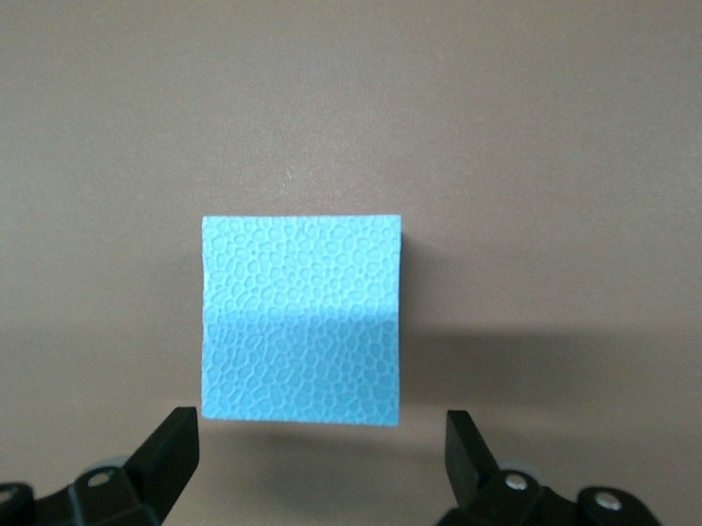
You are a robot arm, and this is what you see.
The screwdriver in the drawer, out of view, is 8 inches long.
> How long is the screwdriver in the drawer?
The screwdriver is 8 inches long.
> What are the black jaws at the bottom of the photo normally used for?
They are used for grasping and picking up objects.
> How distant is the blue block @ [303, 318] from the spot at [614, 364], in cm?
13 centimetres
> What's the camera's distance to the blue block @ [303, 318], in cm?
12 centimetres
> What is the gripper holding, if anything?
The gripper isn't holding anything; its jaws are open.
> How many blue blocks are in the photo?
Just one
